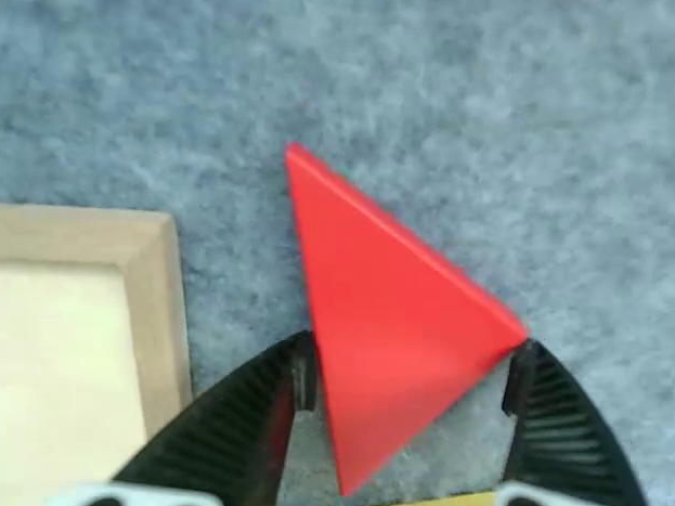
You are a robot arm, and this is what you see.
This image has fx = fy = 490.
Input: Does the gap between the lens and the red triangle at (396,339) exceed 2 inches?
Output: Yes
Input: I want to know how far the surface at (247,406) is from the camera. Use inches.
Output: 3.7 inches
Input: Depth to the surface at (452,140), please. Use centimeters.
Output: 10.2 centimeters
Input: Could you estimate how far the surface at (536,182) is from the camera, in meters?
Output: 0.105 meters
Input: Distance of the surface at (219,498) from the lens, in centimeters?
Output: 7.6 centimeters
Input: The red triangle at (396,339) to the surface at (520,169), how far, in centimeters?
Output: 4.6 centimeters
